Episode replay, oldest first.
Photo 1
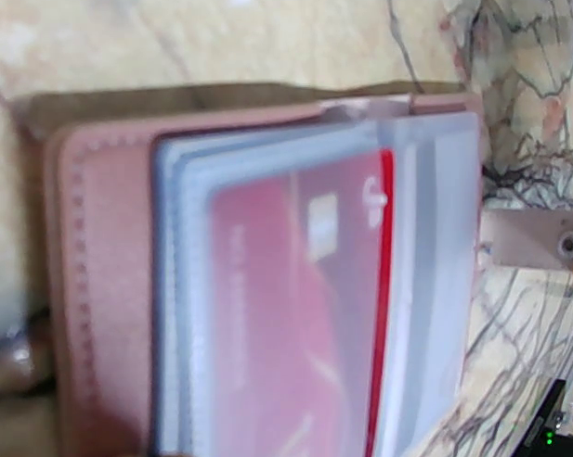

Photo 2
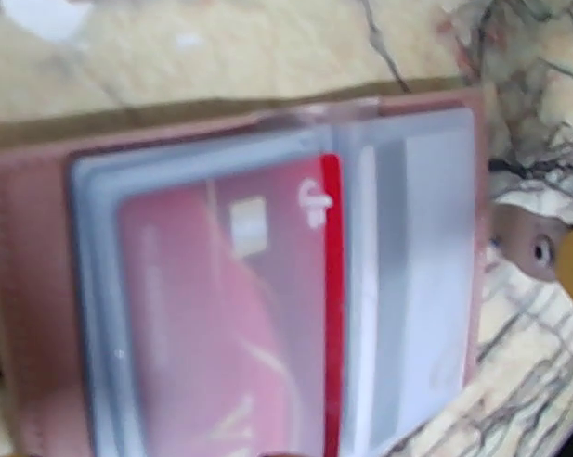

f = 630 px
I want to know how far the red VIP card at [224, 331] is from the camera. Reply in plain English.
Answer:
Along the camera's viewing axis, the red VIP card at [224, 331] is 0.121 m out.
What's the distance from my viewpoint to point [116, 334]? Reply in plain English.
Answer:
In this image, the depth of point [116, 334] is roughly 0.106 m.
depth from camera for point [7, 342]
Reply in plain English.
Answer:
Point [7, 342] lies at roughly 0.098 m from the camera.
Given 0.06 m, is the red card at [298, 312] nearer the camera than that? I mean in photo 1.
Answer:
no
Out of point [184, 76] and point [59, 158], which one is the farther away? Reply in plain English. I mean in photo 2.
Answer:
Checking point [184, 76] against point [59, 158], the farther from the camera turns out to be point [184, 76].
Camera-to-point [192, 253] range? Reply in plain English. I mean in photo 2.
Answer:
The distance between the lens and point [192, 253] is 0.113 m.
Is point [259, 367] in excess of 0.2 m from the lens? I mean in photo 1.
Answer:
no
